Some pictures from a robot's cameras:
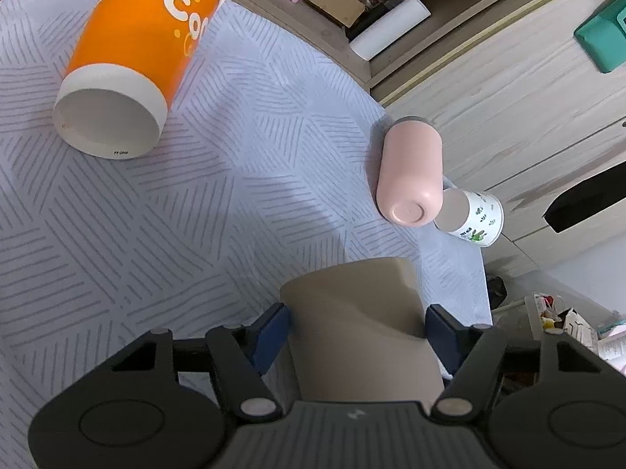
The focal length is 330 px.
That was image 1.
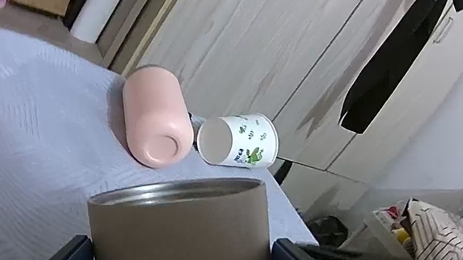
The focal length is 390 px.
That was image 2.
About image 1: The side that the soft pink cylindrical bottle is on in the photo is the right.
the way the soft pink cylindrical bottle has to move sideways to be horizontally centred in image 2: right.
